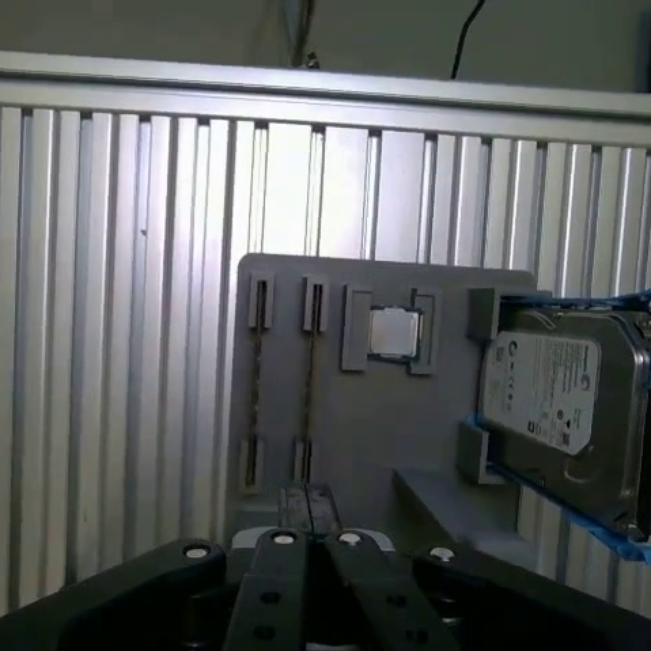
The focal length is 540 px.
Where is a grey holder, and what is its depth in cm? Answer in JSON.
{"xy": [374, 435], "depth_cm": 37.3}
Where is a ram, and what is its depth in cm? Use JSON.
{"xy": [310, 388], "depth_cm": 36.6}
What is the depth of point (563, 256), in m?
0.380
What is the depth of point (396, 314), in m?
0.361
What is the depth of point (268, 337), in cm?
36.5
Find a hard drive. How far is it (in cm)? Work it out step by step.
Pixel: (564, 409)
Edges: (571, 507), (587, 308)
Apparent span = √((587 - 571)² + (507 - 308)²) = 200 px
Real span ≈ 10.0 cm
Depth = focal length · real span / apparent span = 540 · 10.0 / 200 = 27.0 cm
